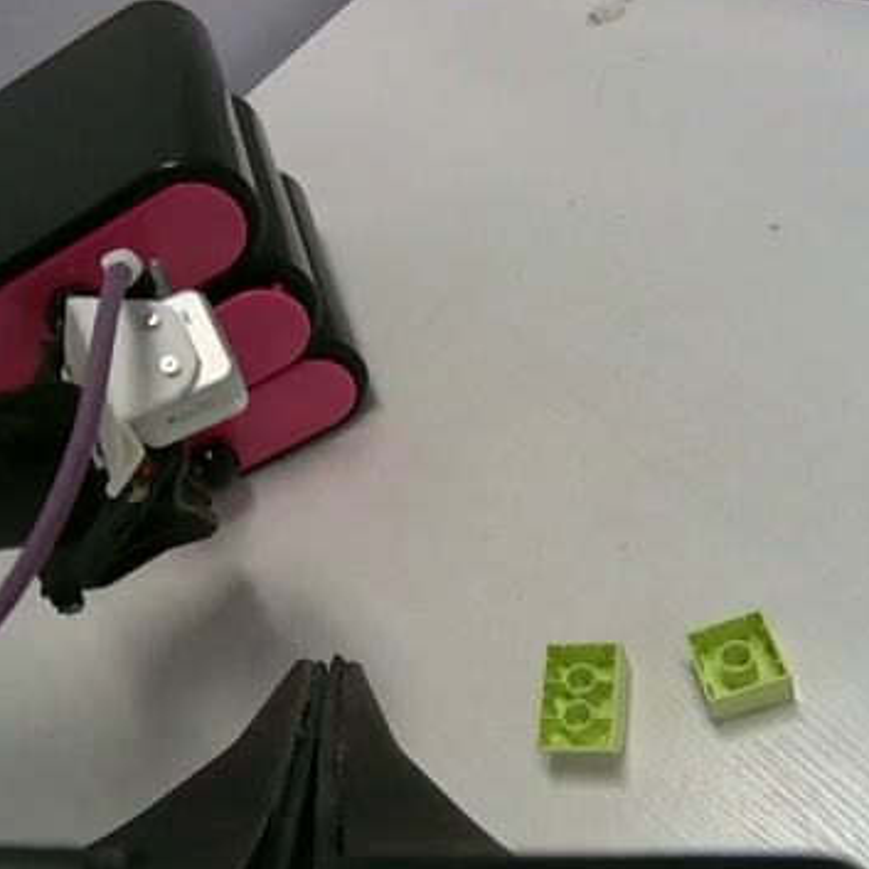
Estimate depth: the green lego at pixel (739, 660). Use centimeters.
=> It's roughly 38.0 cm from the lens.
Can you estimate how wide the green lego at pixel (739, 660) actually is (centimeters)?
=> I'd put it at 3.2 cm.
